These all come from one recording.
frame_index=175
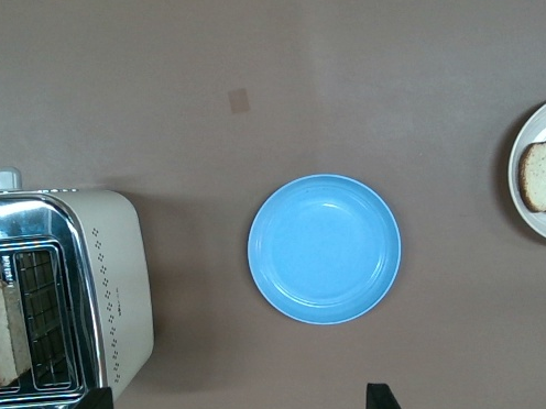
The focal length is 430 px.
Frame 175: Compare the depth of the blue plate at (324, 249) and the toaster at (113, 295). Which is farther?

the blue plate

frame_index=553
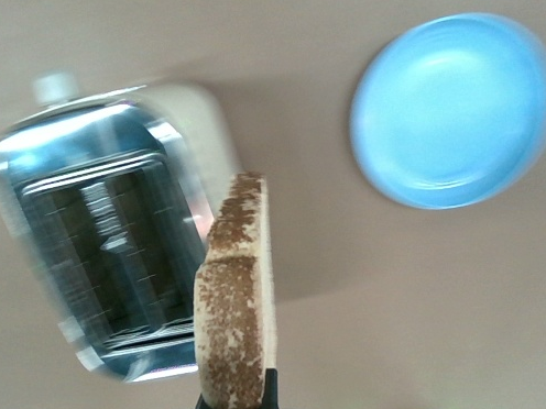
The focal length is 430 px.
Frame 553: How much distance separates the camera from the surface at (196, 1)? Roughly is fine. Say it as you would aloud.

four hundred forty-nine millimetres

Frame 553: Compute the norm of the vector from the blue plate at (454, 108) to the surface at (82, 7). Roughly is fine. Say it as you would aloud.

four hundred seven millimetres

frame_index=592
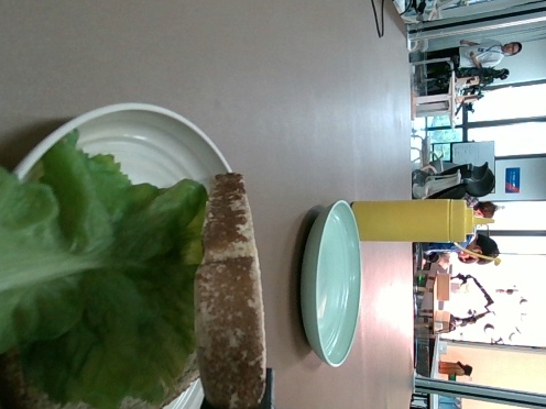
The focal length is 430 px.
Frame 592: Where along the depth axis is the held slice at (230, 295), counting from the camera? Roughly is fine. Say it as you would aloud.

one hundred twenty-eight millimetres

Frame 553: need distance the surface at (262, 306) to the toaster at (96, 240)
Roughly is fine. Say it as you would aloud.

two hundred fifty-five millimetres

